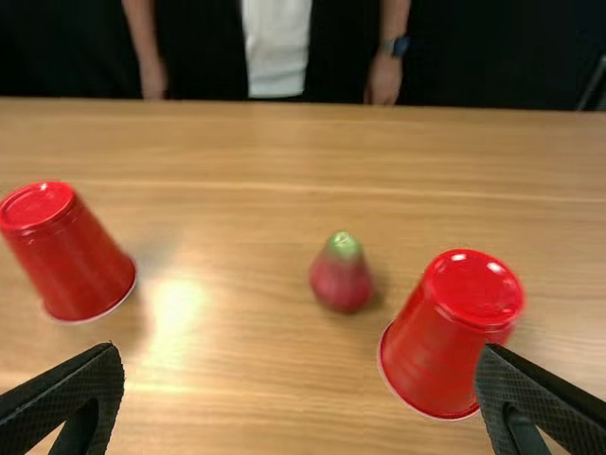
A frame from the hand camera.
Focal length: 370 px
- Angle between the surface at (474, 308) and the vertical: 86°
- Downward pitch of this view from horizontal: 46°
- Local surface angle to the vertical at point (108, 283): 10°
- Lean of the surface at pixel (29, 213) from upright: 85°
